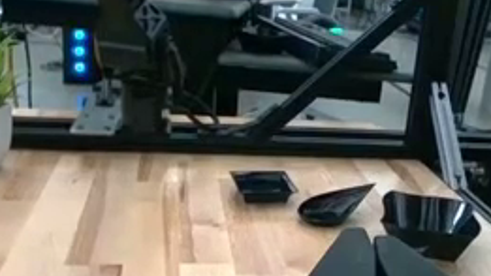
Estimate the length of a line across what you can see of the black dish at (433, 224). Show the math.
Physical size: about 8.8 cm
Opposite edges: (383, 221), (478, 233)
Size in the image = sqrt((478 - 383)^2 + (233 - 221)^2) = 96 px
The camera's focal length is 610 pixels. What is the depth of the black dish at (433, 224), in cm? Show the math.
Distance = focal length * physical size / size in the image = 610 * 8.8 / 96 = 55.9 cm
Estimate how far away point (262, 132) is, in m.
0.785
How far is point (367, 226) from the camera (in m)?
0.612
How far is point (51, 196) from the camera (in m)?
0.595
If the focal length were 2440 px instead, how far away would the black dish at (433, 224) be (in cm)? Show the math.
Distance = focal length * physical size / size in the image = 2440 * 8.8 / 96 = 223.7 cm
